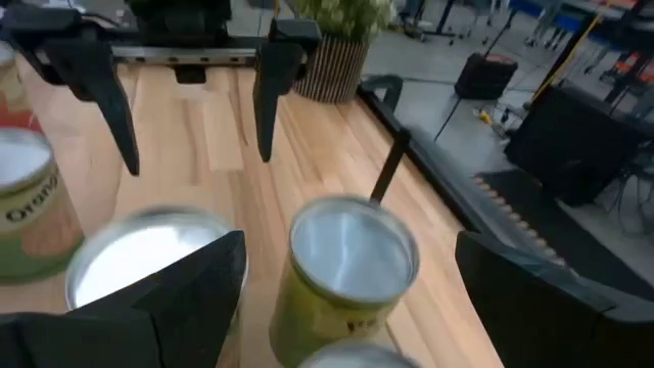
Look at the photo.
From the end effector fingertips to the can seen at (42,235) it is 10.1 in.
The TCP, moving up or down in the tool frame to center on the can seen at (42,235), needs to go 2.5 in down.
